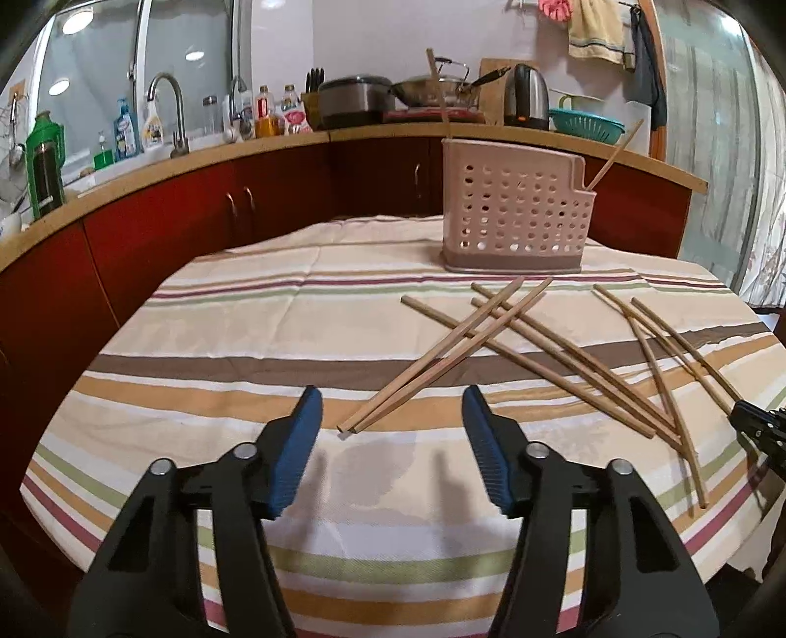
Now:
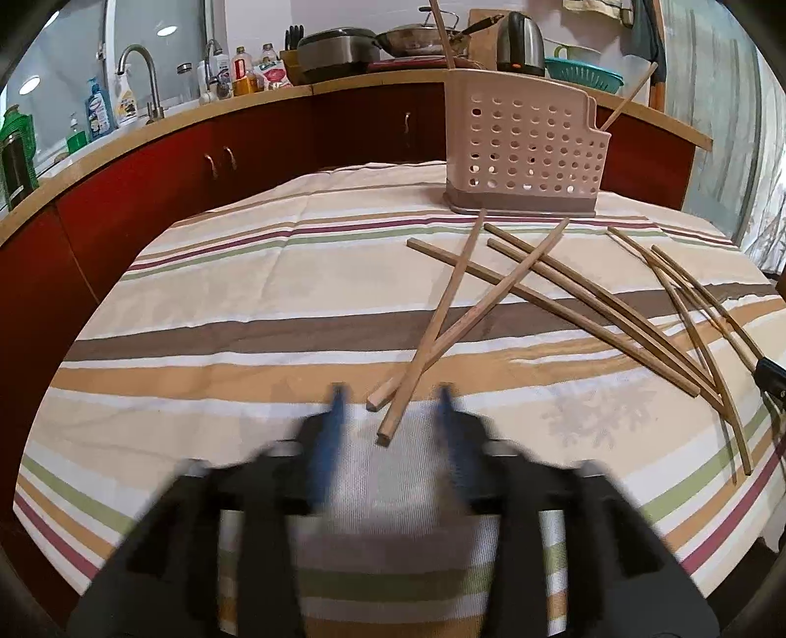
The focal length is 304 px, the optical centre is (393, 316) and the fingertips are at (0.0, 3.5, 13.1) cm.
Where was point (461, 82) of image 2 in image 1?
[455, 152]
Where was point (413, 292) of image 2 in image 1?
[403, 344]
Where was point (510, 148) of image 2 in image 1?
[499, 213]
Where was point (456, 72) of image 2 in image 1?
[451, 143]
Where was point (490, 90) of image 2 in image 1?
[481, 159]
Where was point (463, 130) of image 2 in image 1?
[457, 197]
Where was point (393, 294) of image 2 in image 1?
[386, 344]
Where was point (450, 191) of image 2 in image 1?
[445, 250]
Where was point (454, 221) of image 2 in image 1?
[445, 280]
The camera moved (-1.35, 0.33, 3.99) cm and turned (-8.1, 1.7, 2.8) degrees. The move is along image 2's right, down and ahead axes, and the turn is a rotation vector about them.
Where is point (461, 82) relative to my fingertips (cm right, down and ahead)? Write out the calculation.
In image 1: (455, 152)
Lens distortion: too large to triangulate
Depth by eye ≈ 20.0 cm
Right of the camera ≈ 5.9 cm
Down from the camera ≈ -20.3 cm
Offset = (right, down, depth) − fingertips = (5.9, -20.3, 20.0) − (0.0, 3.5, 13.1) = (5.9, -23.8, 6.9) cm
Is that point where the fingertips would close? no
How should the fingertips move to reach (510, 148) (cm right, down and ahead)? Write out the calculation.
In image 1: (499, 213)
Lens distortion: too large to triangulate
Depth by eye ≈ 23.8 cm
Right of the camera ≈ 11.0 cm
Down from the camera ≈ -15.8 cm
Offset = (right, down, depth) − fingertips = (11.0, -15.8, 23.8) − (0.0, 3.5, 13.1) = (11.0, -19.3, 10.7) cm
Is that point where the fingertips would close? no
